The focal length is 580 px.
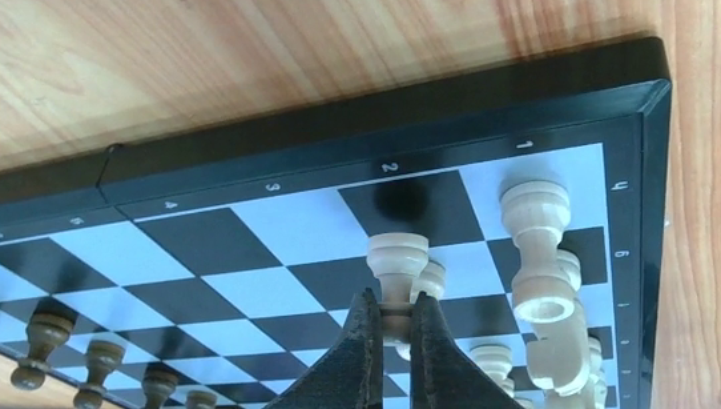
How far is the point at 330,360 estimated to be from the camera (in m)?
0.097

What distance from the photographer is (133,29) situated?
13.4 centimetres

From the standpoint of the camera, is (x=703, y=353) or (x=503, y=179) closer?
(x=503, y=179)

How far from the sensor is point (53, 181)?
16.9cm

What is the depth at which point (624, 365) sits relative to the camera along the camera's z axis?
0.220m

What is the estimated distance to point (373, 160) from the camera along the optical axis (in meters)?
0.137

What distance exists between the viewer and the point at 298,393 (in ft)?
0.270

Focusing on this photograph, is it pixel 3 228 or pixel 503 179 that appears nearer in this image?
pixel 503 179

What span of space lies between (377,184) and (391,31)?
37 mm

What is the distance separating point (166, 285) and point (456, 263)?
0.328 ft

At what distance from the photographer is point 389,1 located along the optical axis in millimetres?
121

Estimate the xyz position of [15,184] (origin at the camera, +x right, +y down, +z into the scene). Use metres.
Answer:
(-0.100, -0.006, 0.175)

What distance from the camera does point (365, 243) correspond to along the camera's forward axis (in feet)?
0.544

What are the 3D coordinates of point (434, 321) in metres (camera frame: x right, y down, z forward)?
(0.015, 0.024, 0.114)

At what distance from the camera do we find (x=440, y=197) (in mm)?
145

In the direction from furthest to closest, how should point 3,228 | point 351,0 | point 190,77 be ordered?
point 3,228, point 190,77, point 351,0

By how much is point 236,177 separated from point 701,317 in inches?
7.42

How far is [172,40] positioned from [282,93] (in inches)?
1.07

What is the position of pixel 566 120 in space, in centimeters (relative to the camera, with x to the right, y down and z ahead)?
(4.4, -1.8, 12.0)

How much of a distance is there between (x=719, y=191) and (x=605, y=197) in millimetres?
46

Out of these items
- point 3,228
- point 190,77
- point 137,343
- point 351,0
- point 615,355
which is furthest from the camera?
point 137,343

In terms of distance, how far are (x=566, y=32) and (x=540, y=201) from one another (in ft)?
0.124

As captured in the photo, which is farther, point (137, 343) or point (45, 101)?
point (137, 343)
